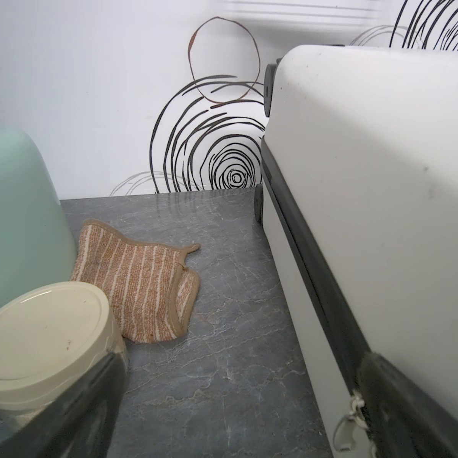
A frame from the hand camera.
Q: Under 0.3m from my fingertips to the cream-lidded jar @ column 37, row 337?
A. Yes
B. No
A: A
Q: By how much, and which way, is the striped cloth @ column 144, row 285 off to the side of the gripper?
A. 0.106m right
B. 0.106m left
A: B
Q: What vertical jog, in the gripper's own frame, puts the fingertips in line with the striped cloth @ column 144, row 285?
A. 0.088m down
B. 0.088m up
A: A
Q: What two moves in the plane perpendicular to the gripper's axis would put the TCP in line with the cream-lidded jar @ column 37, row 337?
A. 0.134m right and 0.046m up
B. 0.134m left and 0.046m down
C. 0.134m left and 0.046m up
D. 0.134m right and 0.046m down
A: B
